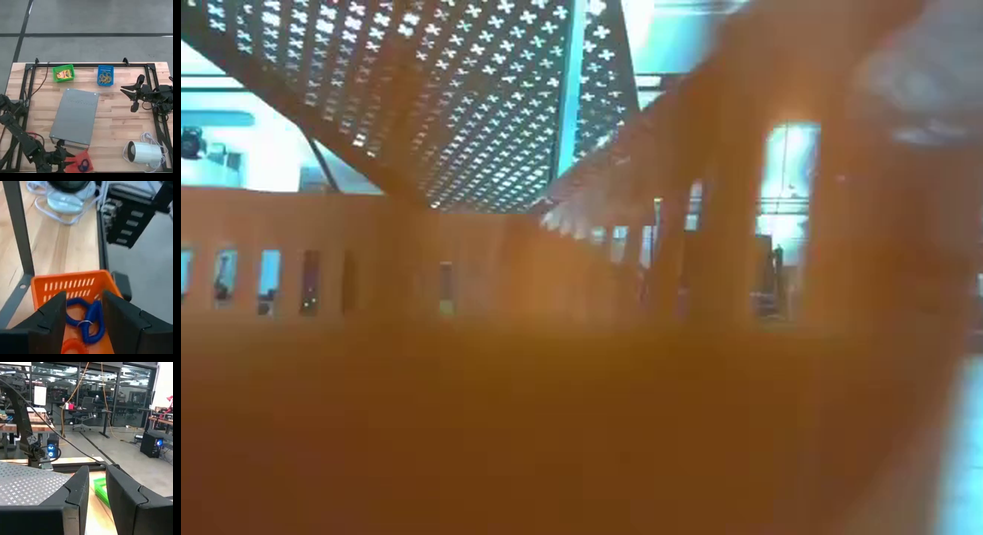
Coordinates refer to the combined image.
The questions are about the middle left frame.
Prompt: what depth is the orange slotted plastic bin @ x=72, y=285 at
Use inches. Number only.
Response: 8.7

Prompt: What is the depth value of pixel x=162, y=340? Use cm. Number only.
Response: 5.1

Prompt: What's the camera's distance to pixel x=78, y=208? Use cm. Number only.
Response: 43.1

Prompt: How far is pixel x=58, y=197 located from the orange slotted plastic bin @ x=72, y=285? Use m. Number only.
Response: 0.308

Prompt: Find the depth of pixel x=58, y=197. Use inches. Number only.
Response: 16.9

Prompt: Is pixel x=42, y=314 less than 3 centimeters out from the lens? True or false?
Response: false

